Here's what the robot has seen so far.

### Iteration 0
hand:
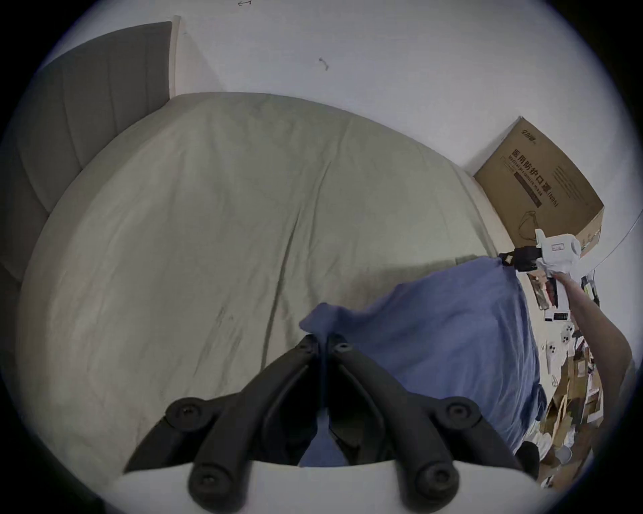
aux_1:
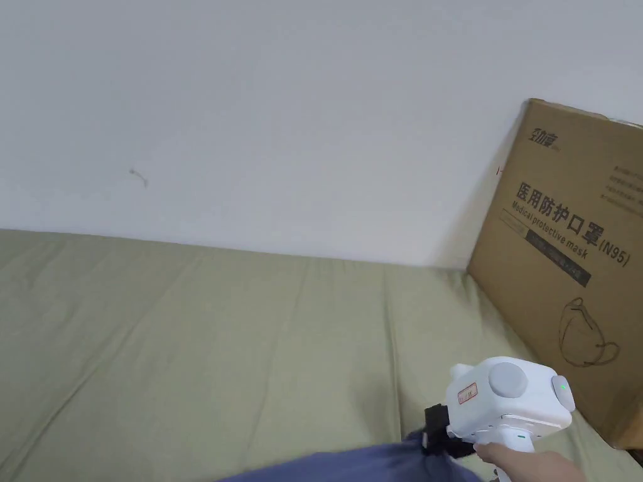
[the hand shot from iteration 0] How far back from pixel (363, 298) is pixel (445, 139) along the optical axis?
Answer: 44.6 cm
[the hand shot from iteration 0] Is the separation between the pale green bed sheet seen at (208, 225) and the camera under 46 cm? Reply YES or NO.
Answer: YES

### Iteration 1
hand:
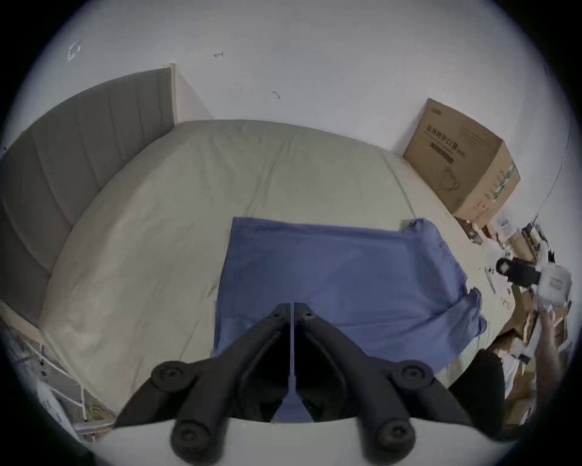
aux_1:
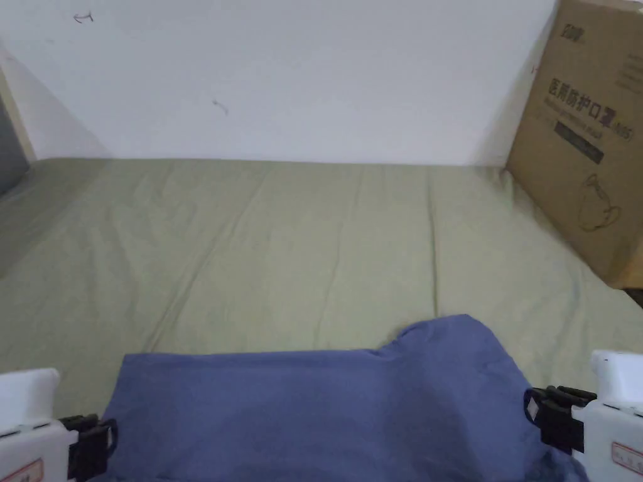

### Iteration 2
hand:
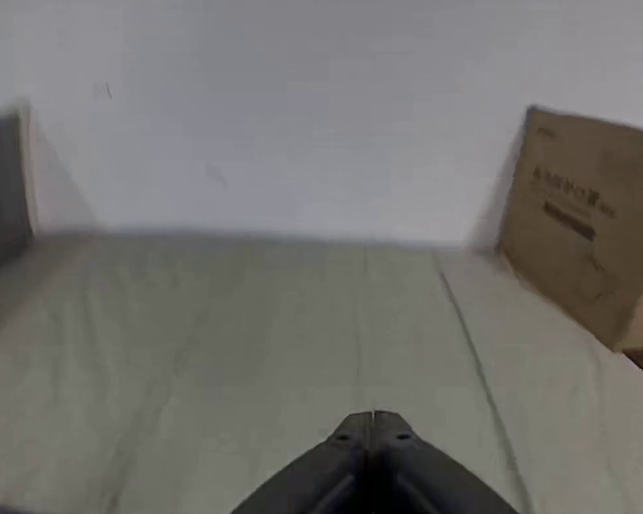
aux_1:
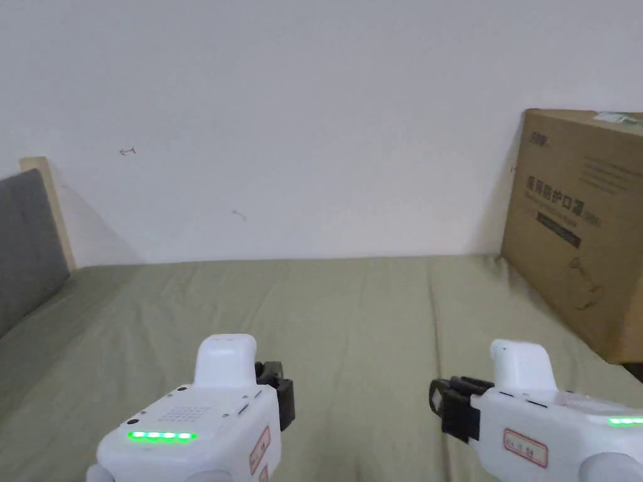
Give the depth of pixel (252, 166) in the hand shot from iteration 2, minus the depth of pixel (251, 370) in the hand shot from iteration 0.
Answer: 87.1 cm
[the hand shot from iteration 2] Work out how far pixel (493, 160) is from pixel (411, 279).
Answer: 51.2 cm
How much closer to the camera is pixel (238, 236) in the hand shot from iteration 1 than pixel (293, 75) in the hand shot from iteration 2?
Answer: 60.5 cm
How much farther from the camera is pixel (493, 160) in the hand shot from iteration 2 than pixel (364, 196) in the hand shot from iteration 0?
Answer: 77.0 cm
